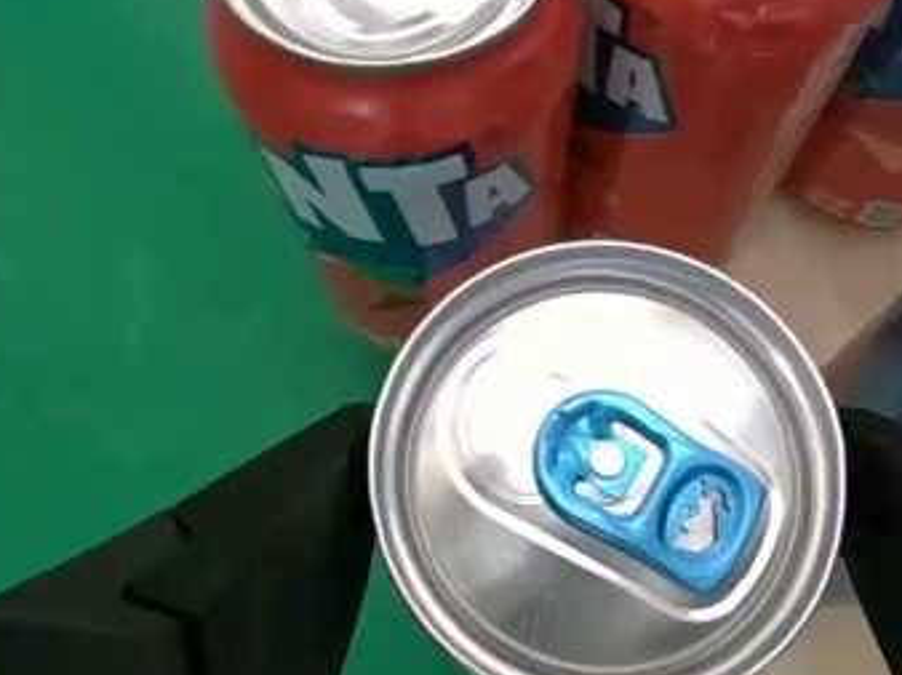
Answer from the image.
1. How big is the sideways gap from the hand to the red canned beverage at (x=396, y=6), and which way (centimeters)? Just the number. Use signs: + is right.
-3.1
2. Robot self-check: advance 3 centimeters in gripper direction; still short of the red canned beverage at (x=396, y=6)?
yes
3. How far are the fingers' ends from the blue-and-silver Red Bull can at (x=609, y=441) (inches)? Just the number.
0.6
